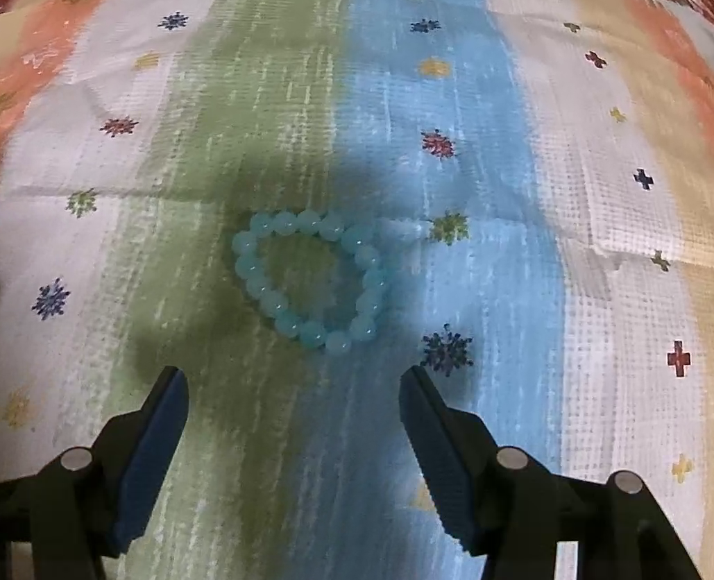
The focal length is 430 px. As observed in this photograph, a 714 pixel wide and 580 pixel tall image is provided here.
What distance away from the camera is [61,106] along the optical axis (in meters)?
0.223

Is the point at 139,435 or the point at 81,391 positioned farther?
the point at 81,391

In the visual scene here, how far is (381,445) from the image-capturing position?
0.545 ft

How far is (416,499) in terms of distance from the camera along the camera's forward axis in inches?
6.22

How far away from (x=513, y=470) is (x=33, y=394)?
20.1 cm

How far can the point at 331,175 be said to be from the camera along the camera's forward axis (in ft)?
0.701

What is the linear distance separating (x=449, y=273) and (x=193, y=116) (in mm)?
170

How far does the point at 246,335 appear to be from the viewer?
180mm

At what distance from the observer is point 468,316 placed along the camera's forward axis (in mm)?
189

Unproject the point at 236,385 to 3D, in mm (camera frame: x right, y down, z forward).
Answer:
(-50, 41, 171)

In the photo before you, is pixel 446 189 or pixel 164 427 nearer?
pixel 164 427

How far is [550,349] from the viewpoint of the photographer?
186 mm

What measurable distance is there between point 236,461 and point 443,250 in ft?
0.434

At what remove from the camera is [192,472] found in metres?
0.155

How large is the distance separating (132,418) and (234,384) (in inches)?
3.37

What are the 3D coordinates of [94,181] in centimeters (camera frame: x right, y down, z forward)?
(-14.7, -6.1, 20.2)

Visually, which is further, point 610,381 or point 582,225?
point 582,225
